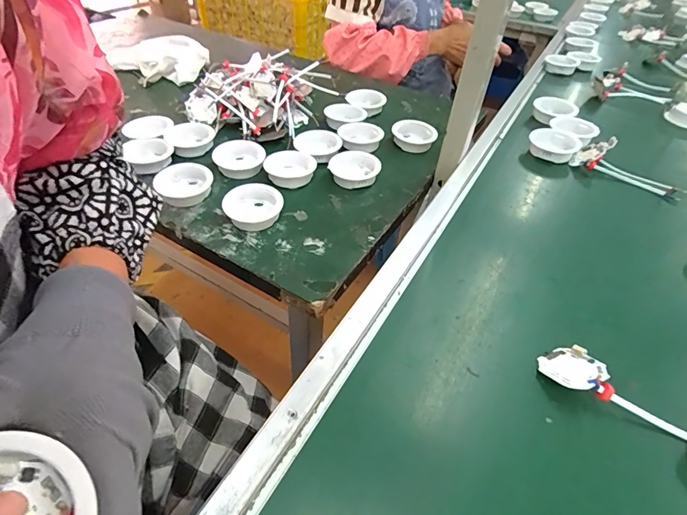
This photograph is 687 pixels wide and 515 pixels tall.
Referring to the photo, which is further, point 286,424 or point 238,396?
point 238,396

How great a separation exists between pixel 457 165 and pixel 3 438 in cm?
57.7

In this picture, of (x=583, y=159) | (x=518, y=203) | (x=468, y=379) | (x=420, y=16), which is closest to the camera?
(x=468, y=379)

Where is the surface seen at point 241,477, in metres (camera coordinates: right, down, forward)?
(-0.068, 0.147, 0.267)

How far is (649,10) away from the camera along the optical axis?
175.7 cm

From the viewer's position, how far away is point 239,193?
0.530 metres

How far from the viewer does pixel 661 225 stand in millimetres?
547

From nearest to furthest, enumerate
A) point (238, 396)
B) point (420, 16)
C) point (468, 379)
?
point (468, 379), point (238, 396), point (420, 16)

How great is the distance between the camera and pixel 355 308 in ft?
1.235

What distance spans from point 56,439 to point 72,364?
3.3cm

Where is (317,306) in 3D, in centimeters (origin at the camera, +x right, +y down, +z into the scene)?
(-2.8, 5.3, 42.9)

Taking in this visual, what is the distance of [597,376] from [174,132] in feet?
2.135

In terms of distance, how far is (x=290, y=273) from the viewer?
45.4 centimetres

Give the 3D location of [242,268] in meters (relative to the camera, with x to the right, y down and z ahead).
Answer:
(-0.115, 0.012, 0.458)

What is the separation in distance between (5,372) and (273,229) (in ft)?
1.152

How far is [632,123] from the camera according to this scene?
848 mm

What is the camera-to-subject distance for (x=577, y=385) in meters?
0.329

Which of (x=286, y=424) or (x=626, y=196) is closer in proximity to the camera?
(x=286, y=424)

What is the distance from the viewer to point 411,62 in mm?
999

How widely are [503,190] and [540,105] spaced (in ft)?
0.967

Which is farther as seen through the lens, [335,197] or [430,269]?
[430,269]

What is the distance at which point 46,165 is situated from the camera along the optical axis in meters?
0.289

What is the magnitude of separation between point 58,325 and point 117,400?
5.0cm
